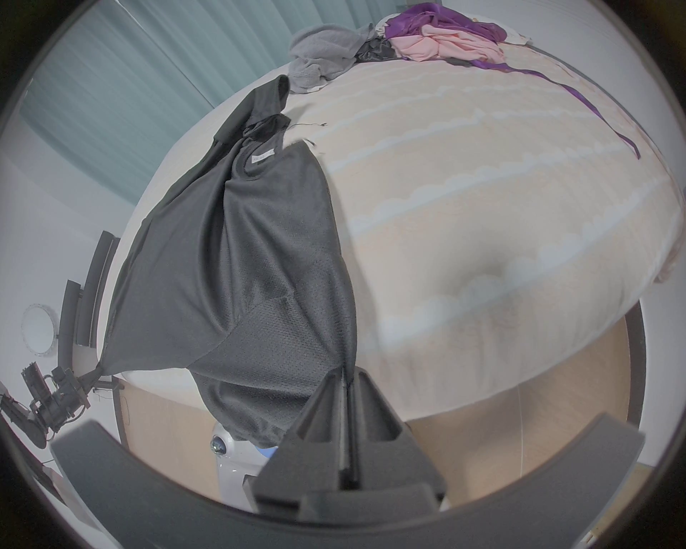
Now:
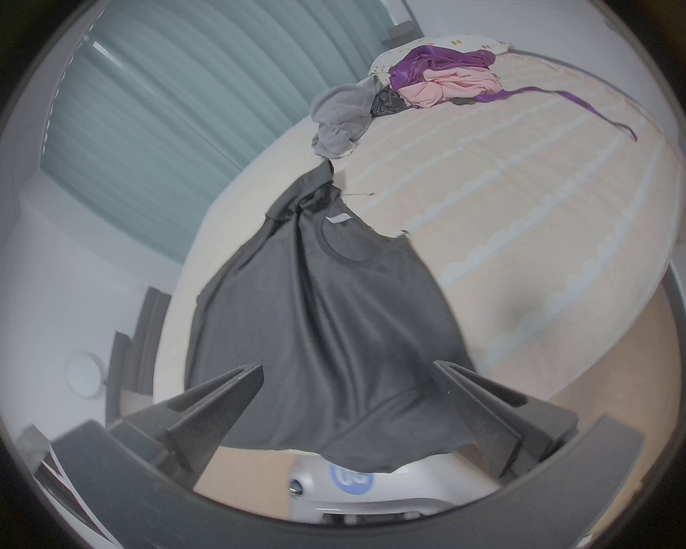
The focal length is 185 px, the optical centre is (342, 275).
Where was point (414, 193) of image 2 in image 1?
[370, 126]
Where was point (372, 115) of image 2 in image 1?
[356, 59]
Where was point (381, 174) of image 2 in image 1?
[341, 107]
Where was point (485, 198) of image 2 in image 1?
[451, 140]
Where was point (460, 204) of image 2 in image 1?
[419, 141]
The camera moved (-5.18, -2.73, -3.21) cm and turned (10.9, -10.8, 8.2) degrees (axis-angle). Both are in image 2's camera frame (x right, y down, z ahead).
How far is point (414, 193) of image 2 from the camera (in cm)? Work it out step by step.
Match in image 1: (370, 126)
Lens distortion: too large to triangulate
Depth by eye ≈ 22.1 cm
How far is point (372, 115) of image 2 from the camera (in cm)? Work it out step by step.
Match in image 1: (356, 59)
Lens distortion: too large to triangulate
Depth by eye ≈ 39.4 cm
